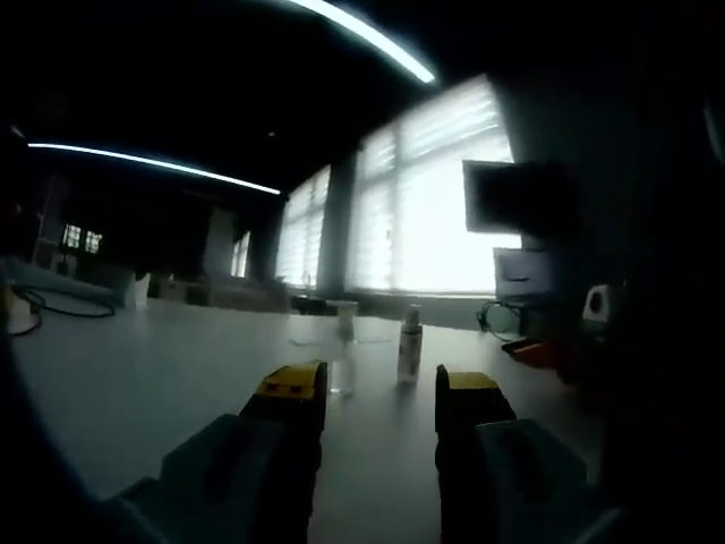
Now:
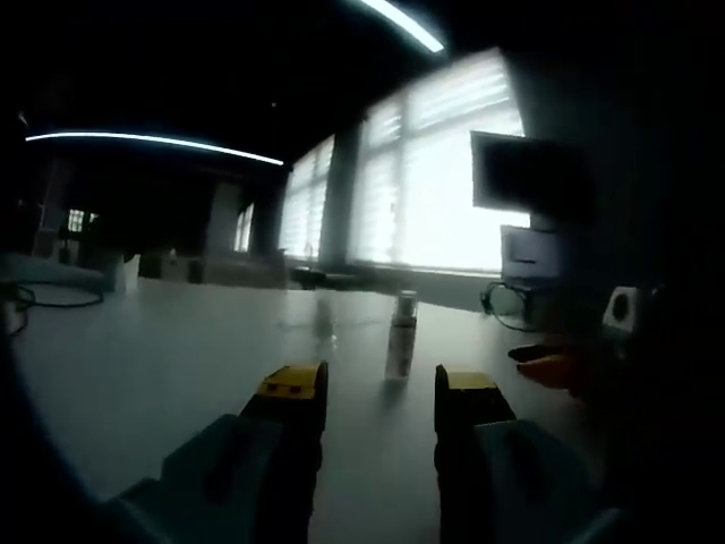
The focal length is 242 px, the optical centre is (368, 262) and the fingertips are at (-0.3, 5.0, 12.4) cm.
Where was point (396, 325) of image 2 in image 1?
[405, 332]
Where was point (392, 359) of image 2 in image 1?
[402, 364]
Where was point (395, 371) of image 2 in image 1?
[406, 373]
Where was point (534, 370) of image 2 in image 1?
[524, 355]
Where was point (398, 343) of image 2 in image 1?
[408, 348]
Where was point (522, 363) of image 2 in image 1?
[514, 351]
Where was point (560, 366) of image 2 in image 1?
[547, 350]
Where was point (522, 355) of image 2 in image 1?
[515, 346]
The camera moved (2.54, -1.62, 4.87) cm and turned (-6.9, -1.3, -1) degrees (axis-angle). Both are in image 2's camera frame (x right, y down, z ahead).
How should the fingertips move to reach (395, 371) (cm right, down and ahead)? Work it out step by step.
In image 1: (406, 373)
Lens distortion: too large to triangulate
Estimated depth ≈ 28.5 cm
Right of the camera ≈ 3.5 cm
Down from the camera ≈ 13.9 cm
From the fingertips = (right, down, depth) - fingertips = (3.5, 13.9, 28.5) - (-0.3, 5.0, 12.4) = (3.8, 8.9, 16.1) cm
Is that point where the fingertips would close? no
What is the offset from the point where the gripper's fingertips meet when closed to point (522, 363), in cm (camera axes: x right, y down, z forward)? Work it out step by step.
In image 1: (514, 351)
Lens distortion: large, but it has little effect on this depth
Corrected for the turn = (514, 351) rotated by (6.9, 1.3, 1) degrees = (515, 323)
Disparity in y = 323 - 363 = -40 px
Pixels from centre = 323 - 262 = 61 px
Depth = (focal length · move down - pixels from centre · move ahead) / disparity = (242 · (-1.62) - 61 · 4.87) / (-40) = (-392.04 - 297.07) / (-40) = -689.11 / (-40) = 17.2 cm
Right of the camera ≈ 14.0 cm
Down from the camera ≈ 9.1 cm
From the fingertips = (right, down, depth) - fingertips = (14.0, 9.1, 17.2) - (-0.3, 5.0, 12.4) = (14.3, 4.1, 4.8) cm
Is that point where the fingertips would close? no
